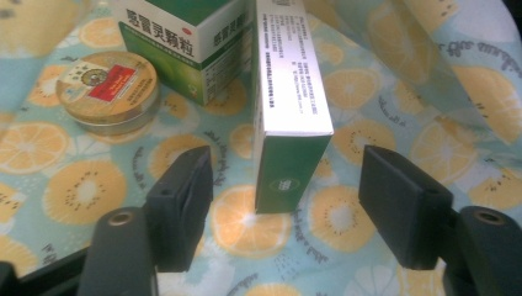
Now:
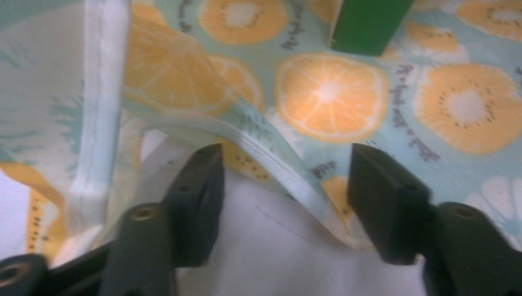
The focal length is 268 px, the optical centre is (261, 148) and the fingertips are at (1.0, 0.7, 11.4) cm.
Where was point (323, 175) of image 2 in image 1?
[249, 284]
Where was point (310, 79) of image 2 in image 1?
[236, 212]
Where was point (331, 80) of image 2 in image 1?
[250, 212]
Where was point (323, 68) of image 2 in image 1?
[244, 203]
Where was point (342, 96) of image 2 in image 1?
[260, 221]
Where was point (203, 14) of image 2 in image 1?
[152, 163]
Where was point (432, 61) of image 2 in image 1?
[316, 184]
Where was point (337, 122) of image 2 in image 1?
[257, 242]
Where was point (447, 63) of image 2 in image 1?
[325, 186]
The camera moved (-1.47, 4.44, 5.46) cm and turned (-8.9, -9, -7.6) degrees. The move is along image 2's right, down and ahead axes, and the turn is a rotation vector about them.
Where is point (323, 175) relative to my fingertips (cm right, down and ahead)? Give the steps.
Match in image 1: (249, 284)
Lens distortion: small
Corrected for the turn = (249, 284) rotated by (8.9, 9, 7.6) degrees = (276, 235)
Disparity in y = 235 - 175 = 60 px
Pixels from centre = 235 - 148 = 87 px
Depth = (focal length × move down - pixels from centre × move ahead) / disparity = (268 × 4.44 - 87 × 5.46) / 60 = (1189.92 - 475.02) / 60 = 714.9 / 60 = 11.9 cm
Right of the camera = (x - centre x) × depth / focal length = (323 - 261) × 11.9 / 268 = 2.8 cm
Down from the camera = (y - centre y) × depth / focal length = (175 - 148) × 11.9 / 268 = 1.2 cm
Offset = (right, down, depth) - fingertips = (2.8, 1.2, 11.9) - (1.0, 0.7, 11.4) = (1.8, 0.5, 0.5) cm
Between the fingers? yes
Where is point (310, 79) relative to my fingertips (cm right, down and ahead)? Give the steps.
Match in image 1: (236, 212)
Lens distortion: small
Corrected for the turn = (236, 212) rotated by (8.9, 9, 7.6) degrees = (273, 168)
Disparity in y = 168 - 79 = 89 px
Pixels from centre = 168 - 148 = 20 px
Depth = (focal length × move down - pixels from centre × move ahead) / disparity = (268 × 4.44 - 20 × 5.46) / 89 = (1189.92 - 109.2) / 89 = 1080.72 / 89 = 12.1 cm
Right of the camera = (x - centre x) × depth / focal length = (310 - 261) × 12.1 / 268 = 2.2 cm
Down from the camera = (y - centre y) × depth / focal length = (79 - 148) × 12.1 / 268 = -3.1 cm
Offset = (right, down, depth) - fingertips = (2.2, -3.1, 12.1) - (1.0, 0.7, 11.4) = (1.2, -3.8, 0.7) cm
Between the fingers? no
